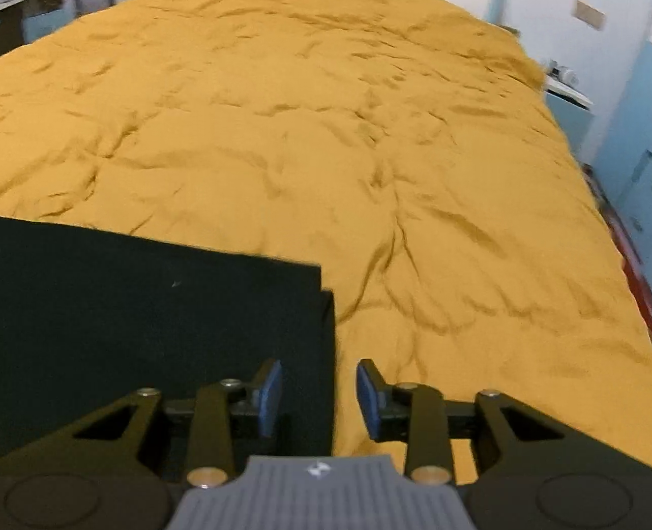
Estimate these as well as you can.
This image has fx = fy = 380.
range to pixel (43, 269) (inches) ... 10.0
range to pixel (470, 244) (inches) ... 13.3
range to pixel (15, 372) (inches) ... 7.1
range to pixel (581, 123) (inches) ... 47.6
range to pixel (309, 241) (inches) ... 12.5
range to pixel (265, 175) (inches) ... 14.9
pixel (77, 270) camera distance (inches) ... 10.3
